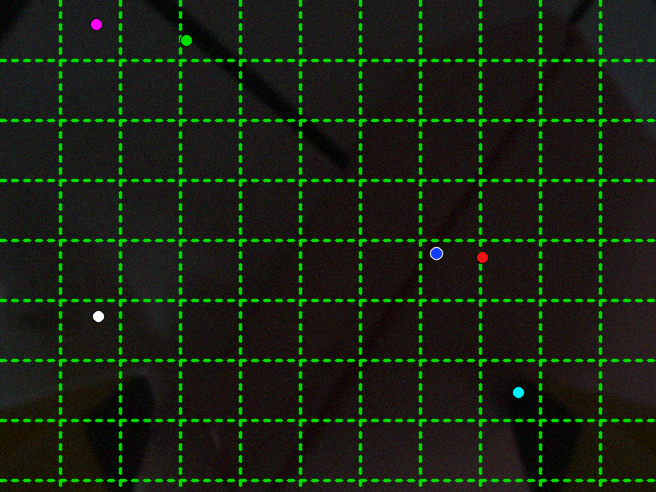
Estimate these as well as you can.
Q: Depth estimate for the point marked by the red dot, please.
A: about 3.1 in
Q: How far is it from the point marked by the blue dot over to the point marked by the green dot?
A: about 2.6 in
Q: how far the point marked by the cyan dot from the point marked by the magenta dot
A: about 4.6 in
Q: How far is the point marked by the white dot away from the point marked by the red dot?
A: about 3.4 in
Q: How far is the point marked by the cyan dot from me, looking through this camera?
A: about 3.6 in
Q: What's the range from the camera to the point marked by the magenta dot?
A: about 3.0 in
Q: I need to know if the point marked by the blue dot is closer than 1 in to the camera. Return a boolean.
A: false
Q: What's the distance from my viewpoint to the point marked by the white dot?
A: about 3.7 in
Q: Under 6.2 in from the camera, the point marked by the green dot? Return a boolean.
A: true
